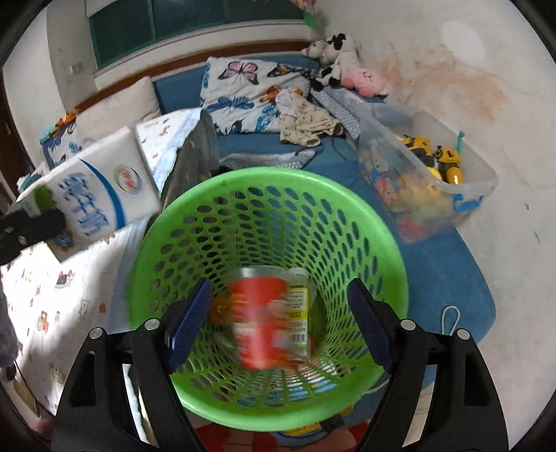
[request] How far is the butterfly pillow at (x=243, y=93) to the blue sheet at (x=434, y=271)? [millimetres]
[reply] It's about 1110 millimetres.
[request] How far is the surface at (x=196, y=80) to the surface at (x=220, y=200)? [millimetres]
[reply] It's about 1104 millimetres.
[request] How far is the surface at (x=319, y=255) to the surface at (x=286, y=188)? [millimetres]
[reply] It's about 120 millimetres.
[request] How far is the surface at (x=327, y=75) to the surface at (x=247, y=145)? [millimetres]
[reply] It's about 572 millimetres.
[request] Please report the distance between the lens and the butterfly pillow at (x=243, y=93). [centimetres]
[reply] It's roughly 94.3 centimetres from the lens.
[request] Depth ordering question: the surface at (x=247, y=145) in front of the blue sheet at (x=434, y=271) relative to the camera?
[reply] No
